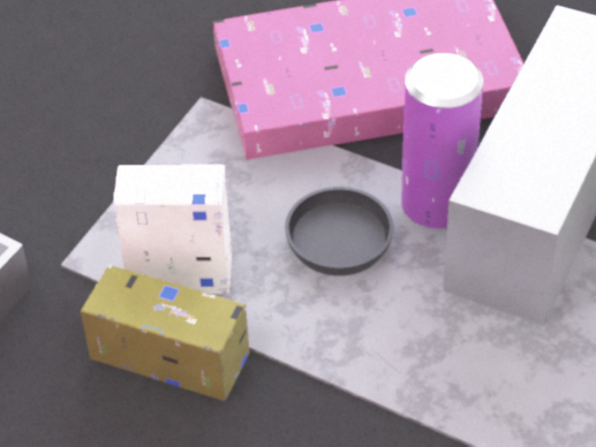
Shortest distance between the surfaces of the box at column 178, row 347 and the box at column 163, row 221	16 millimeters
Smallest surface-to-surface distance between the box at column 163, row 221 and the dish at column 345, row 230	41 millimeters
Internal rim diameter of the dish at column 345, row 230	74 millimeters
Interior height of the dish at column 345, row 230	11 millimeters
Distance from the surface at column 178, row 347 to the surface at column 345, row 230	183 millimeters
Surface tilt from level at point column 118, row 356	90 degrees
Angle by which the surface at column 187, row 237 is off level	90 degrees
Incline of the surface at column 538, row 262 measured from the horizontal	90 degrees
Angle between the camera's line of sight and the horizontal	48 degrees
